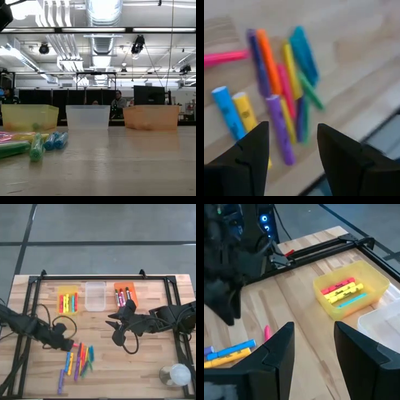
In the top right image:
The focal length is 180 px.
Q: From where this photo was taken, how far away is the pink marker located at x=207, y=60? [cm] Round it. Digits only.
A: 18
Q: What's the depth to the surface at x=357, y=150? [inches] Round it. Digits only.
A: 3
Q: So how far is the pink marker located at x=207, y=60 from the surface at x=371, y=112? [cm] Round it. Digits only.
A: 34
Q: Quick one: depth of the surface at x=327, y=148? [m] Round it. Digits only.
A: 0.09
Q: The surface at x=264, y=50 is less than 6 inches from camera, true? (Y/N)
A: N
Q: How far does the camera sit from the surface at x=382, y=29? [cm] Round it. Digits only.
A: 35
